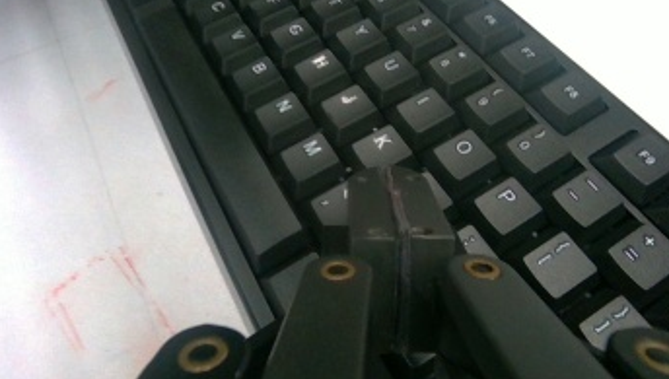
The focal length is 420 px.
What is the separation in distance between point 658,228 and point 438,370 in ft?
0.240

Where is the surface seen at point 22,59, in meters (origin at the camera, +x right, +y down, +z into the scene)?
(-0.133, -0.056, 0.181)

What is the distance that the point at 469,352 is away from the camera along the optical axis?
0.063 meters

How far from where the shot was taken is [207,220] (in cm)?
12.5

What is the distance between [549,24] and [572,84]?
0.190 feet

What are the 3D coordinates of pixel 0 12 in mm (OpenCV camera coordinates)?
(-153, -82, 195)

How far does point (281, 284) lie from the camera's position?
0.102 m

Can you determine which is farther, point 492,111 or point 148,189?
point 148,189

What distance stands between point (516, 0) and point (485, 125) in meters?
0.089

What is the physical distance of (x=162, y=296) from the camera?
13.0cm

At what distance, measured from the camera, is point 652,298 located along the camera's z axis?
10.0 centimetres

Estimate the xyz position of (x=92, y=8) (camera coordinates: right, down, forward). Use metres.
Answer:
(-0.111, -0.083, 0.193)

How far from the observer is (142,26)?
160 millimetres

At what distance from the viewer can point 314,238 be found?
4.64 inches

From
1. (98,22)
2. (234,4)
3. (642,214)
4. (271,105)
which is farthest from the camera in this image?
(98,22)

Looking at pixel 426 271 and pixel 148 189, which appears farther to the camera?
pixel 148 189

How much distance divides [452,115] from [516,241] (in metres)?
0.041

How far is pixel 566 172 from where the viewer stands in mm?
118

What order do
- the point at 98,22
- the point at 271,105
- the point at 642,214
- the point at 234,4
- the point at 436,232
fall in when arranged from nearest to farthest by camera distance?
the point at 436,232 → the point at 642,214 → the point at 271,105 → the point at 234,4 → the point at 98,22

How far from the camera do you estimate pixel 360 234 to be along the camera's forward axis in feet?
0.245

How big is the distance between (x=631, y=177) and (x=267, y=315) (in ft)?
0.339

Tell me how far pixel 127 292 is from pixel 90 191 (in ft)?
0.135

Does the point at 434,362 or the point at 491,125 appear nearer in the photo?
the point at 434,362
